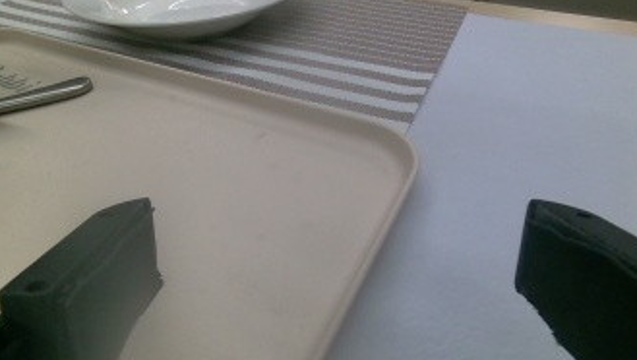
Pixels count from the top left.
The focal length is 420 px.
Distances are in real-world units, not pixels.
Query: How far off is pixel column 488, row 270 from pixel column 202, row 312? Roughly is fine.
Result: Approx. 12 centimeters.
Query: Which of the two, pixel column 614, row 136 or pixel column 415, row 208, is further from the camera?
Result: Pixel column 614, row 136.
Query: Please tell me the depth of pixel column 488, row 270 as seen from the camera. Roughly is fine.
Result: Approx. 18 centimeters.
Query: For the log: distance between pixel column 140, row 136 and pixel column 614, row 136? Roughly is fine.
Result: Approx. 27 centimeters.
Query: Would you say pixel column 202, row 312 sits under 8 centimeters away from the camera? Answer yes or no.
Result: No.
